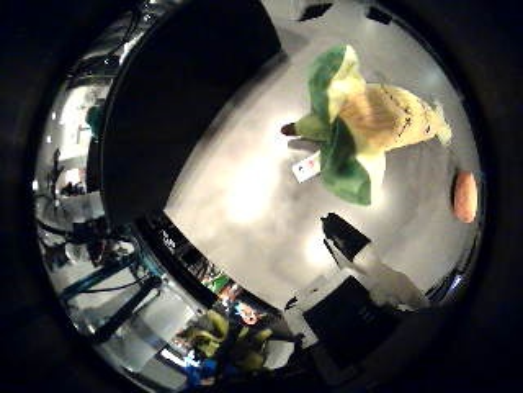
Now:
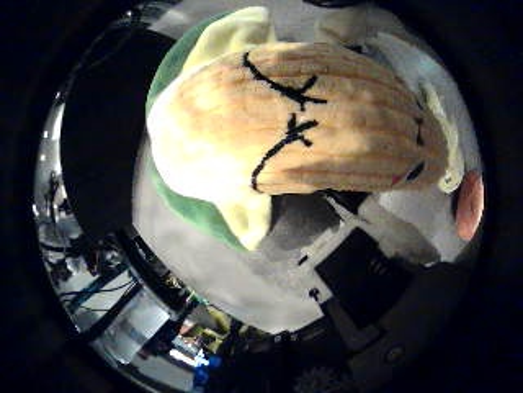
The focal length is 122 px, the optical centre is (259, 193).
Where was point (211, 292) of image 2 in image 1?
[268, 279]
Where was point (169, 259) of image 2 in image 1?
[219, 247]
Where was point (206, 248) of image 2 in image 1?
[292, 224]
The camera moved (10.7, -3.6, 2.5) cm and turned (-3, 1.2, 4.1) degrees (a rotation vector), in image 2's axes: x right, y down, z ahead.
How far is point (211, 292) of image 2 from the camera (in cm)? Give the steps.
Match in image 1: (268, 279)
Lens distortion: too large to triangulate
Depth by eye: about 17.0 cm
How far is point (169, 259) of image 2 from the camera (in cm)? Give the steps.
Match in image 1: (219, 247)
Lens distortion: too large to triangulate
Depth by eye: about 18.8 cm
